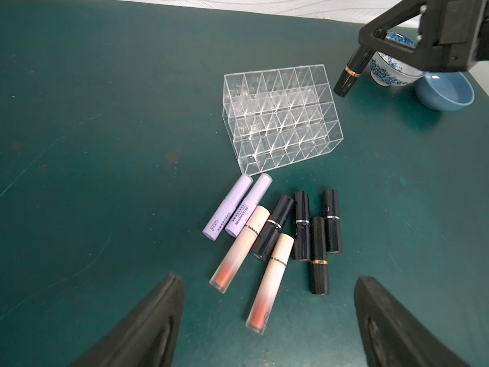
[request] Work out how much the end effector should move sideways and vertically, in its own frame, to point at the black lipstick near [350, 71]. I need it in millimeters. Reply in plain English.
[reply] In the gripper's frame, pointing the fingers straight at the black lipstick near [350, 71] calls for a shift of 91 mm to the right and 62 mm up.
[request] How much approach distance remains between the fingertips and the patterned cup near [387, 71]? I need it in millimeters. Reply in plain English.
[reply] The remaining forward travel before the fingers are even with the patterned cup near [387, 71] is 356 mm.
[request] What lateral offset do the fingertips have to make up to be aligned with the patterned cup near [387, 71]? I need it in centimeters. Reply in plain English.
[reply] The left/right gap between the gripper fingers and the patterned cup near [387, 71] measures 21.0 cm to the right.
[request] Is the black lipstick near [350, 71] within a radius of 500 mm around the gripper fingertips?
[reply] Yes.
